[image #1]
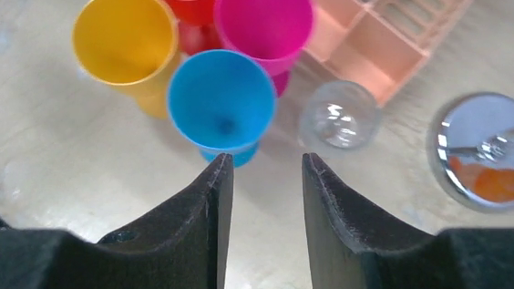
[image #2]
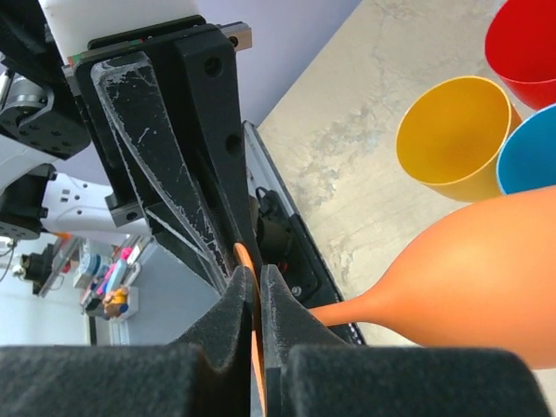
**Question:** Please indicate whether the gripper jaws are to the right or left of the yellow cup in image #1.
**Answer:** right

